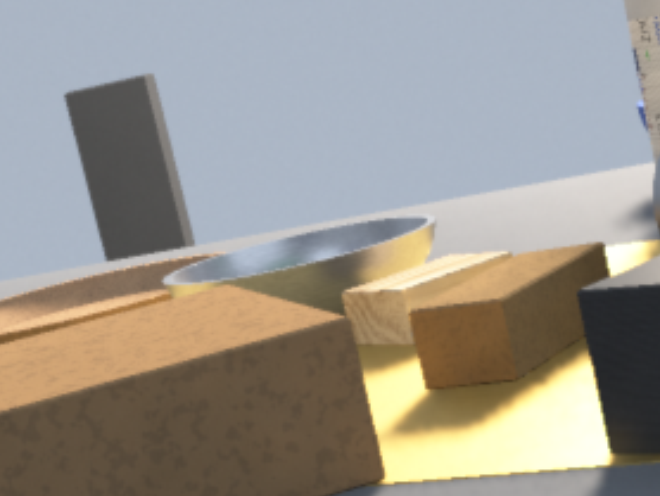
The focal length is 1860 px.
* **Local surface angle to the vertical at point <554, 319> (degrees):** 0 degrees
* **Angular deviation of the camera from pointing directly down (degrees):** 84 degrees
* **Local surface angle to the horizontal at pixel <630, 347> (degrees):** 90 degrees
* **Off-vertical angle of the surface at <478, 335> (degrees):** 0 degrees
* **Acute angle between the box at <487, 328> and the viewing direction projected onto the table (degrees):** 32 degrees
